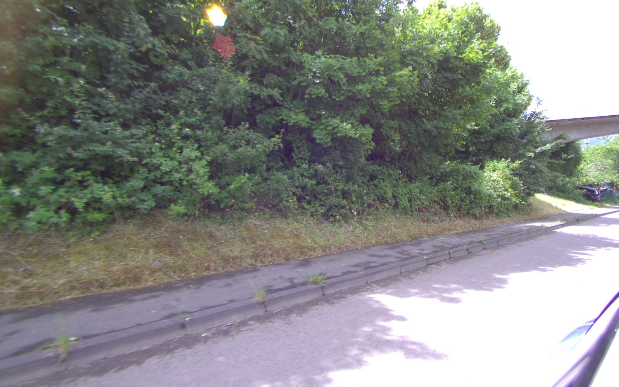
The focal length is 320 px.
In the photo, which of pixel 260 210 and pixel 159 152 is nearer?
pixel 159 152

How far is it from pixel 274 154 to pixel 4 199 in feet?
18.8

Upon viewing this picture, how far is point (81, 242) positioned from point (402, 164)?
9879 mm

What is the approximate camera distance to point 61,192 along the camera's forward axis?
502 cm

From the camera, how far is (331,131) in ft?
26.8

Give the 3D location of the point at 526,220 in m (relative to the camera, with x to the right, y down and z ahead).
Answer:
(10.22, 1.36, 14.79)

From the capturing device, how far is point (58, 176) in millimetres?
4979

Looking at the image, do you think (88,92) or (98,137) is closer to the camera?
(98,137)

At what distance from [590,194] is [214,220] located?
128 ft

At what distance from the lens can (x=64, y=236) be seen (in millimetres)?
4864

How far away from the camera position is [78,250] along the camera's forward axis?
15.2ft

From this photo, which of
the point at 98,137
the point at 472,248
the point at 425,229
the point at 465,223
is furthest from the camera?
the point at 465,223

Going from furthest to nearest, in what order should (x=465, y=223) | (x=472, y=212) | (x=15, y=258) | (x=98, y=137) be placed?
(x=472, y=212) > (x=465, y=223) > (x=98, y=137) > (x=15, y=258)

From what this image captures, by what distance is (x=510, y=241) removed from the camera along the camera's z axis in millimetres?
9630

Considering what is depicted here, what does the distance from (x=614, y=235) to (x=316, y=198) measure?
35.6 feet

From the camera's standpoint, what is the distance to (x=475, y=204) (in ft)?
41.0

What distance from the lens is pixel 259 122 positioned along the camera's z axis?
791 cm

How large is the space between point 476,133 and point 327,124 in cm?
1232

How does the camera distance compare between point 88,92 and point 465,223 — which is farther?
point 465,223

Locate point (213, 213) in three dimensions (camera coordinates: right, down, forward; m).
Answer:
(-1.81, 0.46, 6.32)

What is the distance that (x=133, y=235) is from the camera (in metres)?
5.14

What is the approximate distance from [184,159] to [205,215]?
1.13 metres

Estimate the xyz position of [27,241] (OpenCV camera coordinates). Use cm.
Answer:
(-391, 69, 450)
